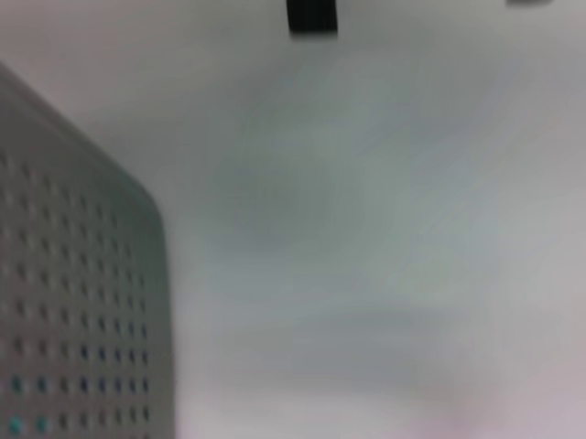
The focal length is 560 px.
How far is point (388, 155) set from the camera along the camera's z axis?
0.257 meters

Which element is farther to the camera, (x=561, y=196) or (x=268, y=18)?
(x=268, y=18)

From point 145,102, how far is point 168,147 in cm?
3.1

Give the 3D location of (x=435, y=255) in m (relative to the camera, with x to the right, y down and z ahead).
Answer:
(0.063, 0.014, 0.237)

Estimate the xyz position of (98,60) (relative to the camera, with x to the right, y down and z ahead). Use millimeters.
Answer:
(-104, -90, 311)

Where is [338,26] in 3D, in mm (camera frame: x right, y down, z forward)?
(26, -98, 282)

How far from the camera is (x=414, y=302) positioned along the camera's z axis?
0.233 m

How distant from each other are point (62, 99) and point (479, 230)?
0.746ft

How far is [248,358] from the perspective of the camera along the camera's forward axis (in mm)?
242

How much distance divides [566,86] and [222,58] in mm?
165

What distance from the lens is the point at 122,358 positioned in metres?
0.199

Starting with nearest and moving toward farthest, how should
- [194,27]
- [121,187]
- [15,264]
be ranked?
[15,264]
[121,187]
[194,27]

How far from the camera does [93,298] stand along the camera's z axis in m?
0.189

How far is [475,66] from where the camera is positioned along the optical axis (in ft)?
0.855

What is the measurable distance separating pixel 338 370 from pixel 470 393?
0.170 feet

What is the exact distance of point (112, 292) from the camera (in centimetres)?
20.1

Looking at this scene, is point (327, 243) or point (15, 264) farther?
point (327, 243)

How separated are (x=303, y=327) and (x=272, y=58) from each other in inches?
5.47

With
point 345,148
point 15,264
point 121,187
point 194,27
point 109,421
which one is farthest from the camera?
point 194,27

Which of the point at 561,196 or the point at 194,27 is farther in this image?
the point at 194,27

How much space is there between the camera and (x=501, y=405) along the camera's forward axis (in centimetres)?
21.5

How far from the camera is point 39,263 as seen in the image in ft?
0.534

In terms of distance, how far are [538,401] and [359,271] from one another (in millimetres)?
84
